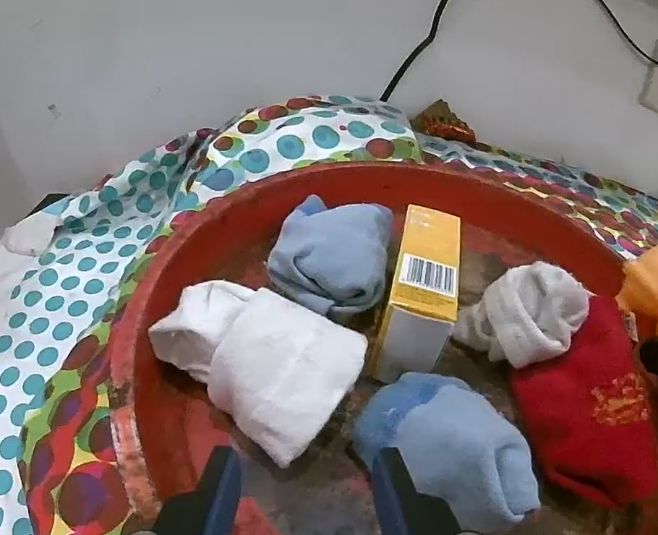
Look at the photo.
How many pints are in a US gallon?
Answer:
There are 8 US pints in a US gallon.
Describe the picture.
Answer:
A gripper reaches over a round red tray holding bundled blue, white, grey and red socks and a small yellow and white box, with a polka-dot cloth and a pale wall behind.
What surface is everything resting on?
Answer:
The items are in a worn, round red tray that sits on a colourful dotted cloth.
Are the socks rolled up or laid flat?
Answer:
Most of them are rolled or folded into bundles.
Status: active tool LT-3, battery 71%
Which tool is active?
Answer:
LT-3
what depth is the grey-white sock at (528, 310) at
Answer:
About 0.196 m
